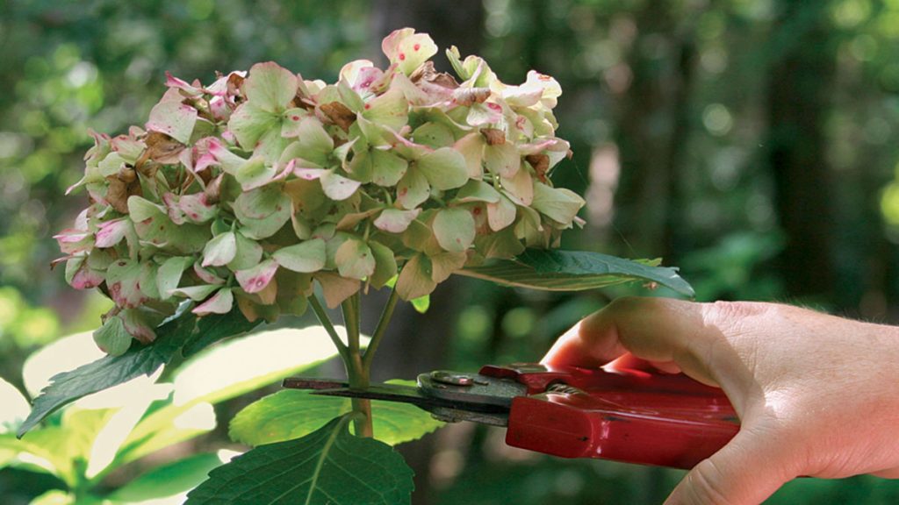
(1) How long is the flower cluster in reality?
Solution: 15.8 centimeters
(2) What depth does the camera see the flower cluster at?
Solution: 41.5 centimeters
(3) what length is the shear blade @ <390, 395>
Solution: 8.0 centimeters
